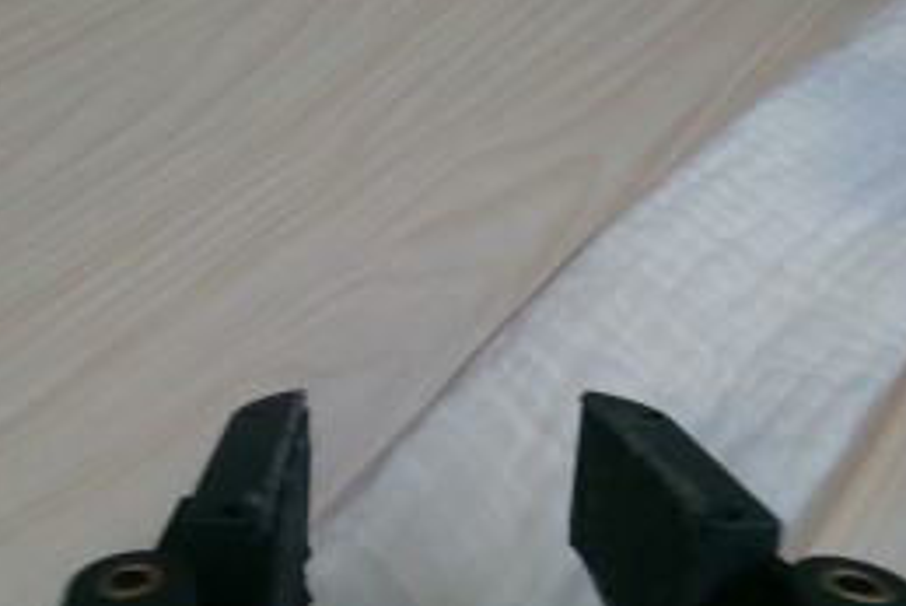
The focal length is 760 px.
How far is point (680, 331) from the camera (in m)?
0.20
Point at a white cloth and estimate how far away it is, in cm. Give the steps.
Pixel: (739, 310)
Edges: (574, 261), (842, 451)
Size in pixels = √((842 - 574)² + (451 - 261)²) = 329 px
True size ≈ 8.1 cm
Distance = focal length · true size / size in pixels = 760 · 8.1 / 329 = 18.7 cm
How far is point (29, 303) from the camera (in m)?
0.20
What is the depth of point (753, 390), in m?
0.19
